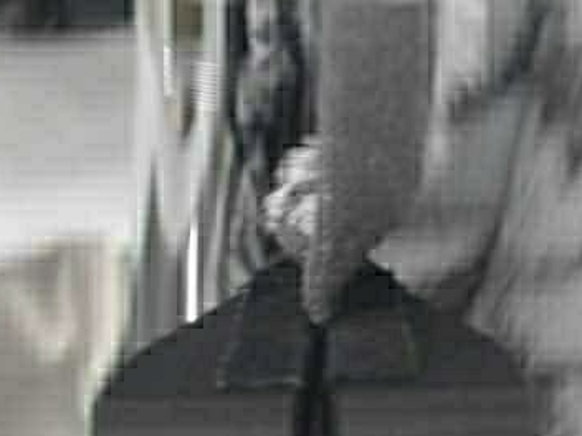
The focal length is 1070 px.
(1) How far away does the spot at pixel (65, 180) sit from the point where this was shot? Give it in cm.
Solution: 51.9 cm
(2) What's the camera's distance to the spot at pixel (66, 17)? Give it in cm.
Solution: 43.9 cm
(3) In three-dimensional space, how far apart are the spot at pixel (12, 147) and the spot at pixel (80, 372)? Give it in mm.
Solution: 116 mm
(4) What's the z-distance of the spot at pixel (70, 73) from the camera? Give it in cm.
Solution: 55.9 cm
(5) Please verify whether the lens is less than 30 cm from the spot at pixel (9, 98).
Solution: no
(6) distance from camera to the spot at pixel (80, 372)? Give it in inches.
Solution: 19.8 in
